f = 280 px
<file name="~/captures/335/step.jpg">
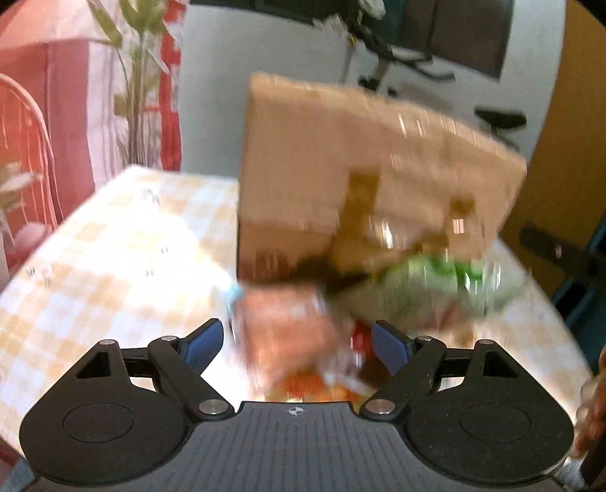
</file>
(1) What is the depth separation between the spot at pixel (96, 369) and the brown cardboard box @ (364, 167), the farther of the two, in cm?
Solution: approx. 15.8 centimetres
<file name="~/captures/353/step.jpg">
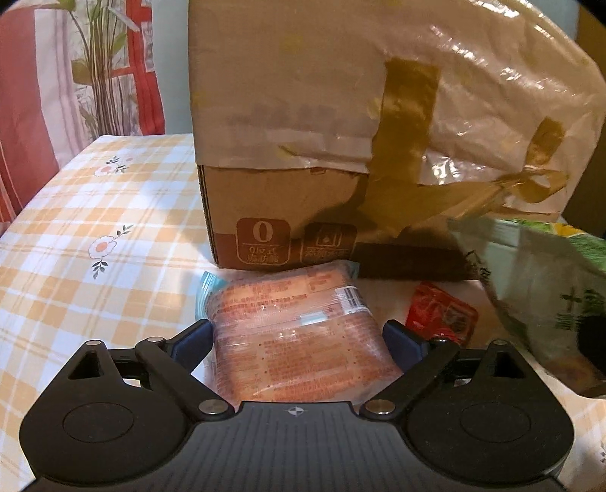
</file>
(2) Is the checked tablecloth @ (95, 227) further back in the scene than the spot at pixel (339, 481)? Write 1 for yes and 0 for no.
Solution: 1
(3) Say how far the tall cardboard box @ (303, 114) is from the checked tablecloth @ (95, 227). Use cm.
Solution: approx. 24.0 centimetres
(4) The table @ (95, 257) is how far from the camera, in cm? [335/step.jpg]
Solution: approx. 30.9 centimetres
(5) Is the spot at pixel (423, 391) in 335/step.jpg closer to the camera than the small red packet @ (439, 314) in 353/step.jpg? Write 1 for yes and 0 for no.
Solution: 1
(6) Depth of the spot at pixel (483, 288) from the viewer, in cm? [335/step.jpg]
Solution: approx. 20.7 centimetres
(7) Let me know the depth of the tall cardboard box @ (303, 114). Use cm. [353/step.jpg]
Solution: approx. 12.7 centimetres
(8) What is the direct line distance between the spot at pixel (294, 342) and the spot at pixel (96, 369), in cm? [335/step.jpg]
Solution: approx. 16.9 centimetres
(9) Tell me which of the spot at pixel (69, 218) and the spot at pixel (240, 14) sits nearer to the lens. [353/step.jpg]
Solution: the spot at pixel (240, 14)
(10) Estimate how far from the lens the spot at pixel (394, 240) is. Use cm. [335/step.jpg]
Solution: approx. 27.0 centimetres
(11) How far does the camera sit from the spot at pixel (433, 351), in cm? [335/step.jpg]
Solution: approx. 8.5 centimetres
